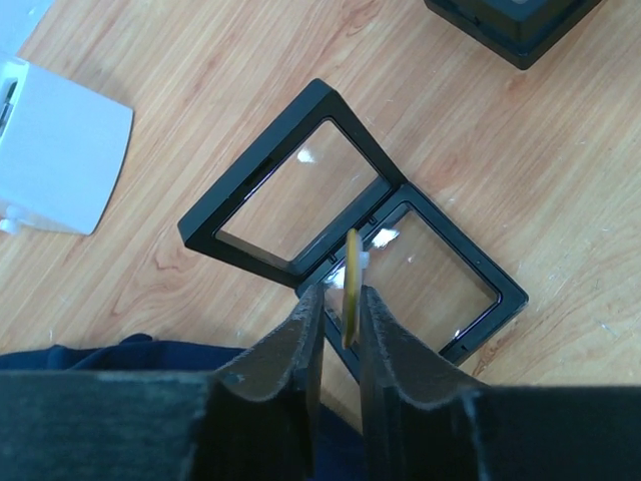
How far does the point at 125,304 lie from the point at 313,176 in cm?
13.6

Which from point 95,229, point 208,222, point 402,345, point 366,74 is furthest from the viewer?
point 95,229

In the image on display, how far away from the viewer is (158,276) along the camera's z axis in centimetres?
25.2

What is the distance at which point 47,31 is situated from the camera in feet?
1.377

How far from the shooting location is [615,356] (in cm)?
13.6

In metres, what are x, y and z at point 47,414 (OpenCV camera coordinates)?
(-0.021, 0.013, 0.034)

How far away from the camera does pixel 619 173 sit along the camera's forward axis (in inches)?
5.94

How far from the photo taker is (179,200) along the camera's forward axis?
10.29 inches

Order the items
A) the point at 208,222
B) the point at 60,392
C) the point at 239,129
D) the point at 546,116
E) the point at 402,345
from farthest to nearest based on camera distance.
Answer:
the point at 239,129, the point at 546,116, the point at 208,222, the point at 402,345, the point at 60,392

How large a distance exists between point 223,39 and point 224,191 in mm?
190

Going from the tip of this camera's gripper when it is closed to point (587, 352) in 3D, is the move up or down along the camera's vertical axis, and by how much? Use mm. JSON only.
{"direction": "down", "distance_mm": 19}

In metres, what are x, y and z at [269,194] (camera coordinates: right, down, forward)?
(-0.026, -0.024, 0.229)

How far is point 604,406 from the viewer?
32 mm

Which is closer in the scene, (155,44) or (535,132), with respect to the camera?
(535,132)

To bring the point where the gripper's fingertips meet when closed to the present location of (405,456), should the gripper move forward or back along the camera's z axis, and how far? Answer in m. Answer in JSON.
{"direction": "back", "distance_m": 0.095}

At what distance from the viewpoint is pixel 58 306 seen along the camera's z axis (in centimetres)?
28.8

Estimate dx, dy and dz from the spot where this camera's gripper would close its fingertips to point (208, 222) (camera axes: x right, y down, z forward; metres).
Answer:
(-0.044, -0.024, -0.008)

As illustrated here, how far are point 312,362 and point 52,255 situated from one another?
0.951ft

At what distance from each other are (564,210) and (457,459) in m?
0.146

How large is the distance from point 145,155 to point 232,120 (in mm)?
71

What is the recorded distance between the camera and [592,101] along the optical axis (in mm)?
163

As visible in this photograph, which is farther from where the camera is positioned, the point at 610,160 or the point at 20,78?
the point at 20,78

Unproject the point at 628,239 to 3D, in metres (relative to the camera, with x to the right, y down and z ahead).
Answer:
(0.107, 0.000, 0.144)

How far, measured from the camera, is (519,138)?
17.3 centimetres

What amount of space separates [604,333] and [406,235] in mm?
82

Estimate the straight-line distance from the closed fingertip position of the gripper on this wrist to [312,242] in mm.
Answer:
48

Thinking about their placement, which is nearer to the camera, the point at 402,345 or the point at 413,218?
the point at 402,345
